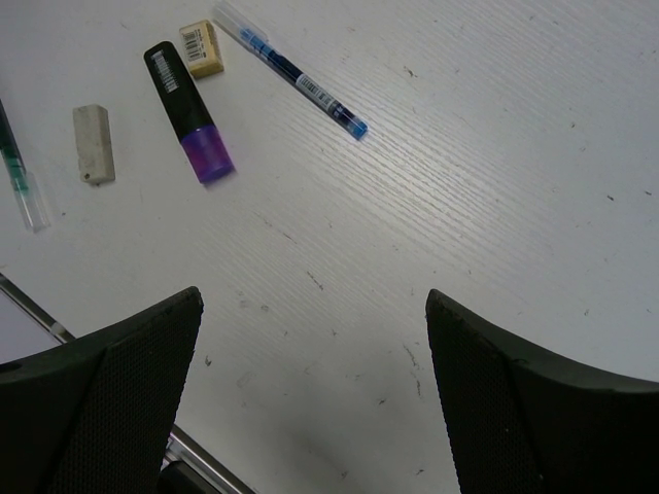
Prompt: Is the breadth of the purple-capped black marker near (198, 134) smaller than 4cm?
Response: yes

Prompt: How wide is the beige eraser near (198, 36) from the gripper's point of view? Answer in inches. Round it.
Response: 1in

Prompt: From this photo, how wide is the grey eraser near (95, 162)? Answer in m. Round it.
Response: 0.02m

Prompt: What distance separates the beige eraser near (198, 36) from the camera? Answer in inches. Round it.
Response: 11in

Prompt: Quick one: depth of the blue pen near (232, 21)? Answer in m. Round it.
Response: 0.28m

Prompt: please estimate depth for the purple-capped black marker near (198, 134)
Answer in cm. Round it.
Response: 27cm

